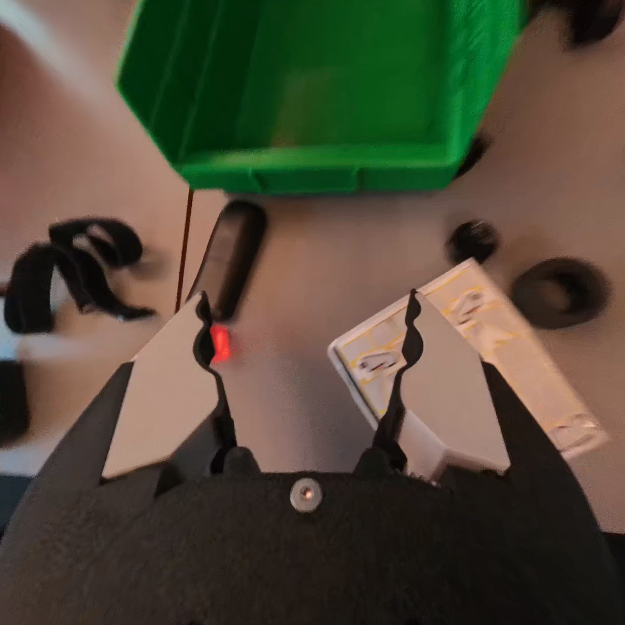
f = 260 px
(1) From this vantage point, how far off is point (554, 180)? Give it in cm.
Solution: 19.7 centimetres.
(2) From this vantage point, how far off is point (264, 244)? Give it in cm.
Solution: 23.2 centimetres.
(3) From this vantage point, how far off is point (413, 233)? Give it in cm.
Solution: 20.9 centimetres.
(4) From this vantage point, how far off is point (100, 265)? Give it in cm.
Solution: 24.2 centimetres.
